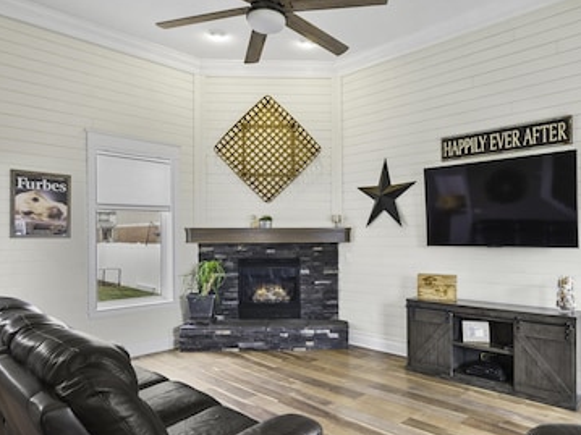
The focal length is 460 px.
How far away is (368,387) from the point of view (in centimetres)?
378

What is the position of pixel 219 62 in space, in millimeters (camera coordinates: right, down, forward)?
(-815, -1836, 5592)

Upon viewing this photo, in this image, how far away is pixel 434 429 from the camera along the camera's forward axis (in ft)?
9.57

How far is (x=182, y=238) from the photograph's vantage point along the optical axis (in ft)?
17.8

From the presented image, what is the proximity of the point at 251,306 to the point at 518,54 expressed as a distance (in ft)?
12.9

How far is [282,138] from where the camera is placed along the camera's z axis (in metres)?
5.54

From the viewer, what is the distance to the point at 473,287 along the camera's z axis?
4.18 m

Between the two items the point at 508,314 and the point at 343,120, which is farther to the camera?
the point at 343,120

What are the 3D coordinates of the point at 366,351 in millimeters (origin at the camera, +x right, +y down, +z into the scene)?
(859, 1493, 4945)

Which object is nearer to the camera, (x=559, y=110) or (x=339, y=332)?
(x=559, y=110)

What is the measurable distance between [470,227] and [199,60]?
367cm

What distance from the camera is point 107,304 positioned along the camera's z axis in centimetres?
493

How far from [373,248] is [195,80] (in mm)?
2907

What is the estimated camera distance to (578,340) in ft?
10.5

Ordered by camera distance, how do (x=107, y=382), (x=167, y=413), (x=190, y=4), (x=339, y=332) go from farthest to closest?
(x=339, y=332) → (x=190, y=4) → (x=167, y=413) → (x=107, y=382)

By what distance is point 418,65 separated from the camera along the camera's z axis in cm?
478

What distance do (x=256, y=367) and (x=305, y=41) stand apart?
11.2ft

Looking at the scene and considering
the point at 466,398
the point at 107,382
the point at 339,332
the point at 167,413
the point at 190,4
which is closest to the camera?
the point at 107,382

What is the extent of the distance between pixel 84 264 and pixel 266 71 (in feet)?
9.66

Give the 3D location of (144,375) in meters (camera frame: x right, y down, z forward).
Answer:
(-0.89, 0.99, 2.91)

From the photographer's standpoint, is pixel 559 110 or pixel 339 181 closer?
pixel 559 110

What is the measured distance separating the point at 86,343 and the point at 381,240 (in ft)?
12.9

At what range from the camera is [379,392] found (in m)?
3.65
